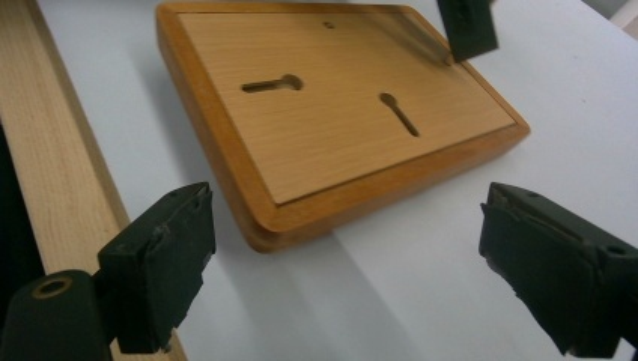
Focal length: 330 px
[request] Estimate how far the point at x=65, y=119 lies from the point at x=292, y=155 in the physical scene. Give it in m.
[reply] 0.100 meters
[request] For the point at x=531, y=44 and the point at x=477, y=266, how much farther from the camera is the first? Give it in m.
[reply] 0.131 meters
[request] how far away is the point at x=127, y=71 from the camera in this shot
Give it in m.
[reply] 0.161 meters
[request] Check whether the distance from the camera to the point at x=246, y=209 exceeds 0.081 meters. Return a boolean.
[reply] true
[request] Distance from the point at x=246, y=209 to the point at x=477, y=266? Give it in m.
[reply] 0.113 meters
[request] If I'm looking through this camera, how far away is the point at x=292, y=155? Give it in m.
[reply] 0.134 meters
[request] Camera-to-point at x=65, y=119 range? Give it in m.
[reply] 0.140 meters
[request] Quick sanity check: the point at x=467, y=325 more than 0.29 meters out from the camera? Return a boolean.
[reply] false
